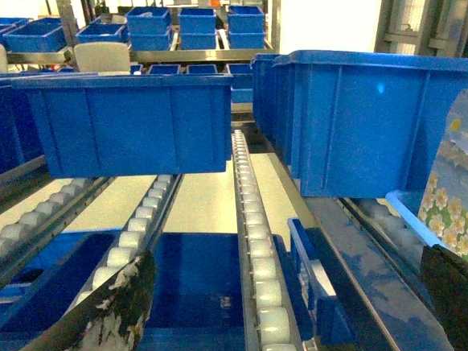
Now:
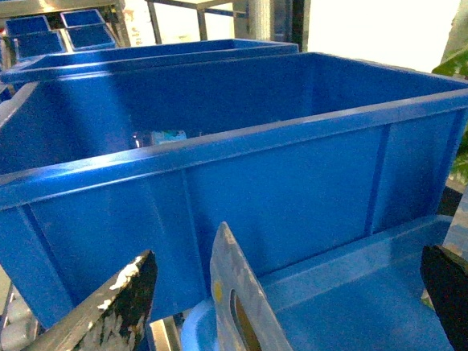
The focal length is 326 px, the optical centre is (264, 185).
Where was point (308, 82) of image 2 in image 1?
hidden
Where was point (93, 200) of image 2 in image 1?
[372, 78]
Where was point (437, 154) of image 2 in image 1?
out of view
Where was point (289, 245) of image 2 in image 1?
out of view
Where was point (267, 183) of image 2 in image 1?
out of view
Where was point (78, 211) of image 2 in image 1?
[361, 82]
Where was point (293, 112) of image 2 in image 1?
hidden
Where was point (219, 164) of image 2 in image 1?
[446, 75]
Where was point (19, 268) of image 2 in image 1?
[318, 111]
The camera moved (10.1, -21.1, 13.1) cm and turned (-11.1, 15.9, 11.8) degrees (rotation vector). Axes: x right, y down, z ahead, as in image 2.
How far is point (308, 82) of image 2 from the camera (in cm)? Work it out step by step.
Match in image 1: hidden, so can't triangulate
Depth: about 63.7 cm
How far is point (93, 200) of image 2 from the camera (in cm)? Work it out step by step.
Match in image 1: (372, 78)
Lens distortion: small
With the camera's turn undone = (372, 78) rotated by (11.1, -15.9, -11.8) degrees = (252, -3)
Shift in y = -3 - 200 = -203 px
Pixels from centre = -3 - 185 = -188 px
Depth = (focal length * move down - pixels from centre * move ahead) / shift = (326 * (-21.1) - (-188) * 13.1) / (-203) = (-6878.6 - (-2462.8)) / (-203) = -4415.8 / (-203) = 21.8 cm
